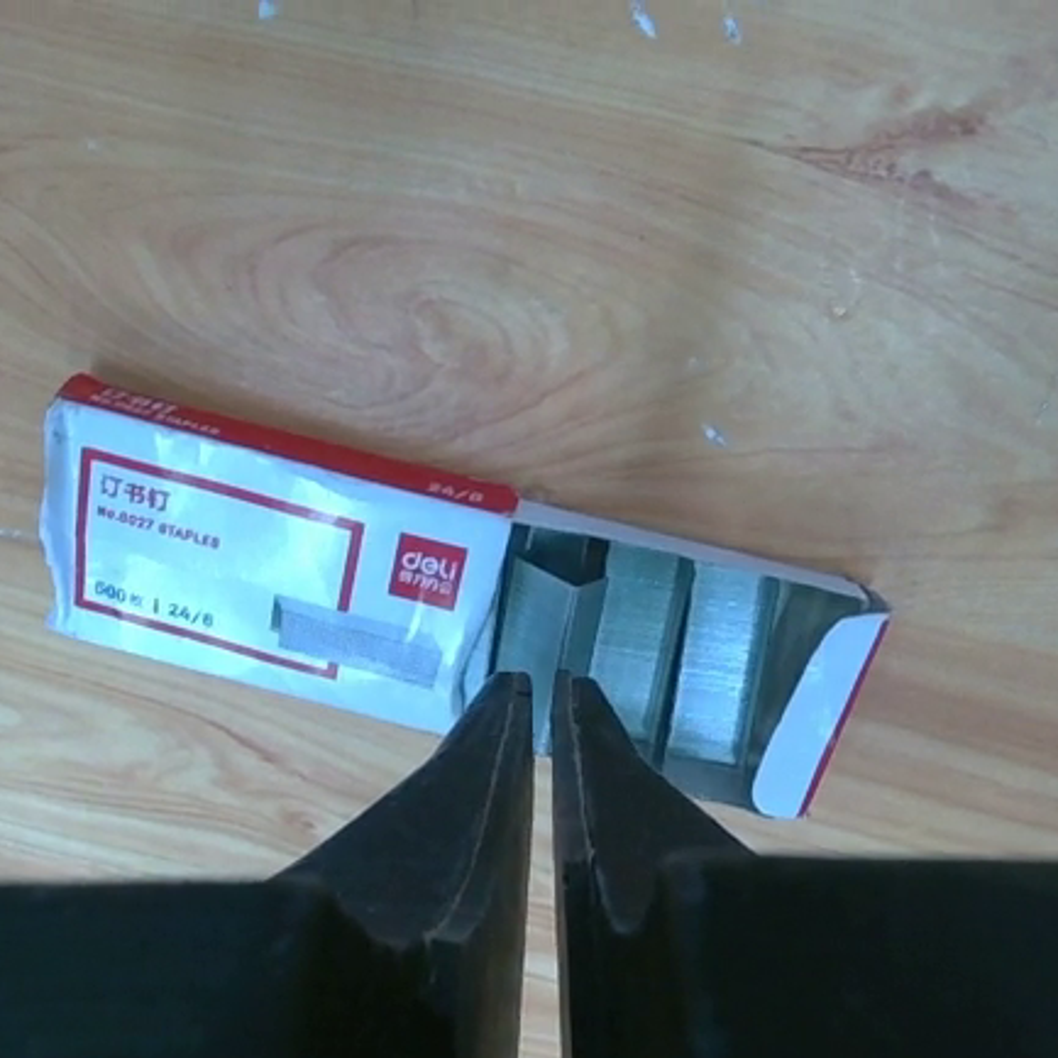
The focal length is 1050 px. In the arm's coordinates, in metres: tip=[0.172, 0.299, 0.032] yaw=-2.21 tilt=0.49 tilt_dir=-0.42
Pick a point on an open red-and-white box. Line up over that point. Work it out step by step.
Open red-and-white box: at (252, 550)
Spot straight below the gripper: (513, 668)
Offset right in the image ~ -0.037 m
Offset up in the image ~ 0.020 m
Image right, in the arm's axes = (cos(yaw), sin(yaw)) = (cos(-2.21), sin(-2.21)) = (-0.597, -0.803)
Image up, in the arm's axes = (-sin(yaw), cos(yaw)) = (0.803, -0.597)
Move = offset right * image right + offset up * image up = -0.037 * (-0.597, -0.803) + 0.020 * (0.803, -0.597) = (0.038, 0.018) m
Target = tip + move = (0.172, 0.299) + (0.038, 0.018) = (0.210, 0.317) m
Length of the move = sqrt(0.038**2 + 0.018**2) = 0.042 m
Lined up already (within 0.02 m)? 0.042 >= 0.02, so no
